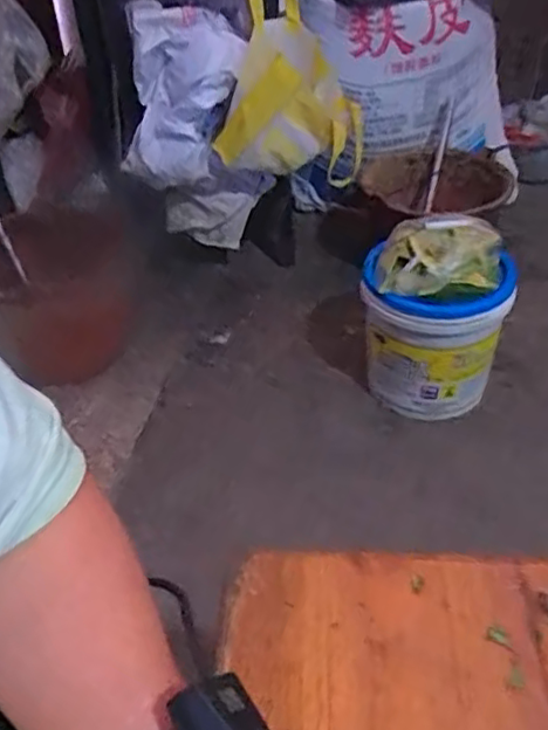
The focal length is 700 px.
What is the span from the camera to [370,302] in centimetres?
116.4

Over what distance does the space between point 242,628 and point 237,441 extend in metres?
0.838

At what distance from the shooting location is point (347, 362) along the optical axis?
145.0cm

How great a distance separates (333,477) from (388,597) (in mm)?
763

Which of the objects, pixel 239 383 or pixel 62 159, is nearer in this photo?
pixel 239 383

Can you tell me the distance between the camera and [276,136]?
1.329 m

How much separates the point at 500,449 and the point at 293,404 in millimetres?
358

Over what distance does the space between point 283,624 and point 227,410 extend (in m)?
0.877

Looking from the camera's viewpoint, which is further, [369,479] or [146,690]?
[369,479]

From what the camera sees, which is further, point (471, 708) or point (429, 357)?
point (429, 357)

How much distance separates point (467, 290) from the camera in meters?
1.091

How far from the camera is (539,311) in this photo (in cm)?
145.7

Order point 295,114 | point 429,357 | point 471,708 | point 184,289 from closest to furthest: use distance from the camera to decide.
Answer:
point 471,708, point 429,357, point 295,114, point 184,289

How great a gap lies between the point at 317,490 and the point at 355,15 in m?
0.944

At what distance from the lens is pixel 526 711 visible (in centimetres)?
37.8

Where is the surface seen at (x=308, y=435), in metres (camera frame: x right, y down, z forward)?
(0.060, 0.124, 1.232)

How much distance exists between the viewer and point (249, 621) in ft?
1.406

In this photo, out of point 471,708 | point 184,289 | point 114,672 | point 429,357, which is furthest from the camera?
point 184,289

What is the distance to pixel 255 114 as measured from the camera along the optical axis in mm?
1292

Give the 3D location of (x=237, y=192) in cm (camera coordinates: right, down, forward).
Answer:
(-7.4, -34.5, 140.7)

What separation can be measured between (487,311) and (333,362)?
0.444m

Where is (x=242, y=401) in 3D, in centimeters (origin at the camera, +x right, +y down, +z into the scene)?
(-5.7, 6.8, 128.6)

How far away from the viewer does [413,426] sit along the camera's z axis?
1.221 m
